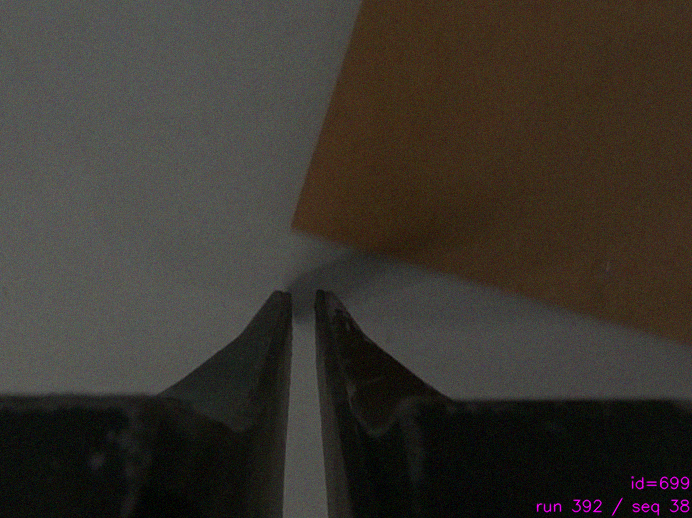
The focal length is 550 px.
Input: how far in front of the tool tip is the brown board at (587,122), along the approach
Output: I'd say 2.7 centimeters.
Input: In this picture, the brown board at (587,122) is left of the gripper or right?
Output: Right, judging by the image.
